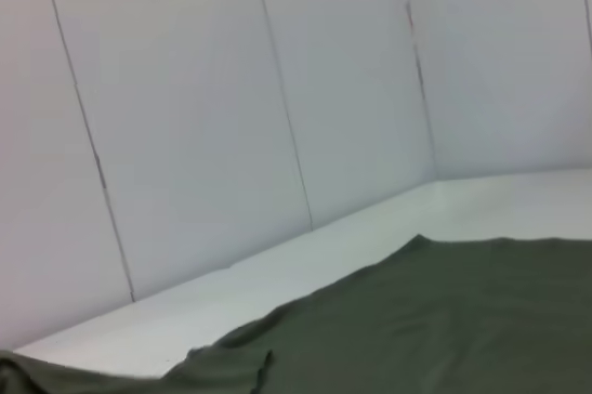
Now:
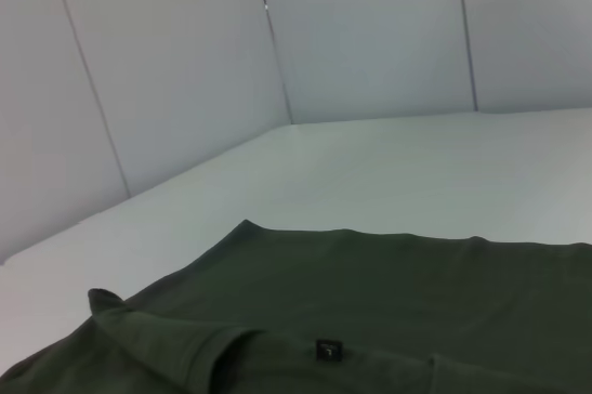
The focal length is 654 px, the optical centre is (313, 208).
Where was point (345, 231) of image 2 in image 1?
[501, 238]
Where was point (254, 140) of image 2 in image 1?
[407, 191]
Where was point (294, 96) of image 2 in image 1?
[441, 157]
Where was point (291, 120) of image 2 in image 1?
[437, 177]
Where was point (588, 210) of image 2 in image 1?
out of view
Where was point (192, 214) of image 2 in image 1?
[370, 236]
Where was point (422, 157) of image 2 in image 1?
[560, 196]
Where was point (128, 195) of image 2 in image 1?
[311, 227]
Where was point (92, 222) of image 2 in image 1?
[289, 243]
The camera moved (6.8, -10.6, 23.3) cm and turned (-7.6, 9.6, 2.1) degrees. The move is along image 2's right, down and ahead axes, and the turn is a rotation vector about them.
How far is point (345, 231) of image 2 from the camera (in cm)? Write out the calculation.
In image 1: (501, 238)
Lens distortion: small
With the camera's turn undone = (501, 238) rotated by (7.6, -9.6, -2.1) degrees = (386, 147)
Parallax in y = 147 - 231 = -84 px
Pixels from centre = 147 - 208 = -61 px
Depth = (focal length · move down - pixels from centre · move ahead) / parallax = (654 · (-10.6) - (-61) · 23.3) / (-84) = (-6932.4 - (-1421.3)) / (-84) = -5511.1 / (-84) = 65.6 cm
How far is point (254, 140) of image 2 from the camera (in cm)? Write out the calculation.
In image 1: (407, 191)
Lens distortion: small
With the camera's turn undone = (407, 191) rotated by (7.6, -9.6, -2.1) degrees = (295, 102)
Parallax in x = 295 - 254 = 41 px
Pixels from centre = 295 - 313 = -18 px
Depth = (focal length · move right - pixels from centre · move ahead) / parallax = (654 · 6.8 - (-18) · 23.3) / 41 = (4447.2 - (-419.4)) / 41 = 4866.6 / 41 = 118.7 cm
